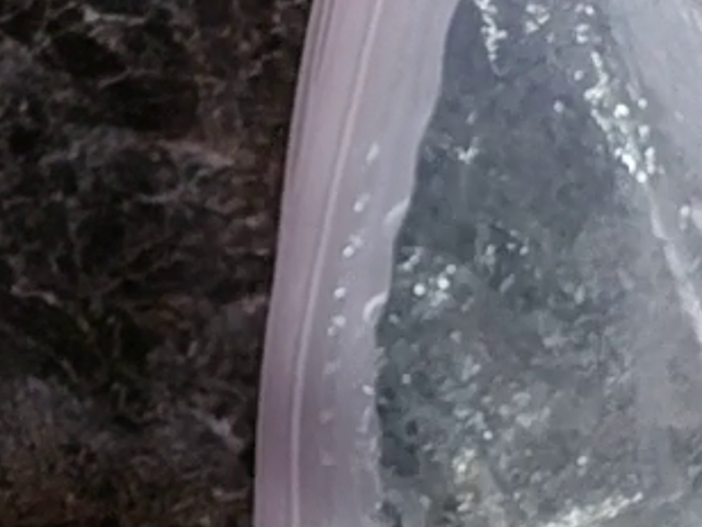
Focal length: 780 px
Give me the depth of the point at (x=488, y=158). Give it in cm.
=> Depth: 12.4 cm.
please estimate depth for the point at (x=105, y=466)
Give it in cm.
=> 9.4 cm, roughly.
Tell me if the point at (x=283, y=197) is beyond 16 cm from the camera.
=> No.
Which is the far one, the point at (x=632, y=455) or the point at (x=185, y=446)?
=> The point at (x=632, y=455) is deeper.
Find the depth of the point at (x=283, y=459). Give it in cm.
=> 10.6 cm.
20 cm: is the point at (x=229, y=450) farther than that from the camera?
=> No.
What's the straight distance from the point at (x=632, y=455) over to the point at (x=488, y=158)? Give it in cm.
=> Close to 6.0 cm.
